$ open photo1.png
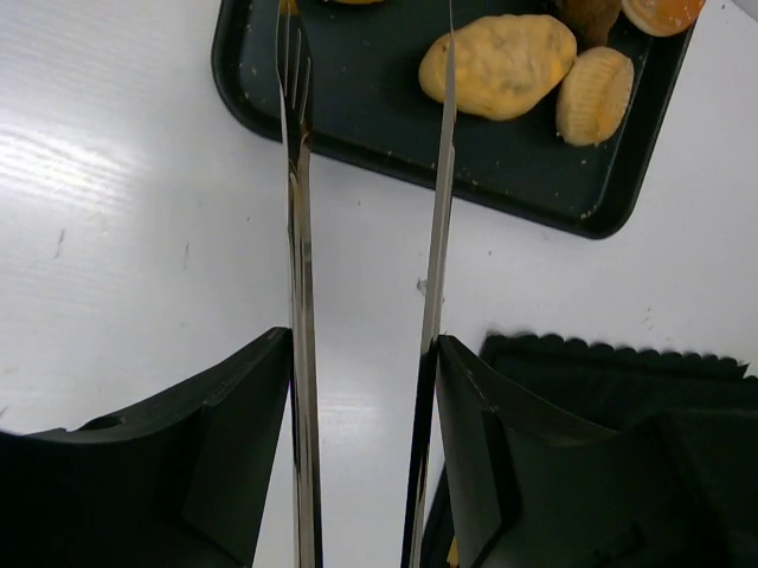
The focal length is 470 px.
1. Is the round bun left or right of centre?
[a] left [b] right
[b]
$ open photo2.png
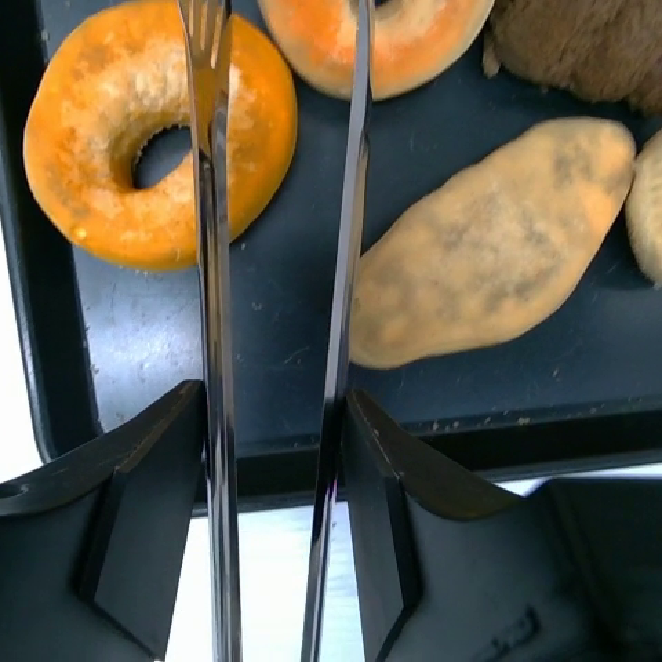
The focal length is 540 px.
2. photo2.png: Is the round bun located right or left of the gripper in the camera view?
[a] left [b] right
[a]
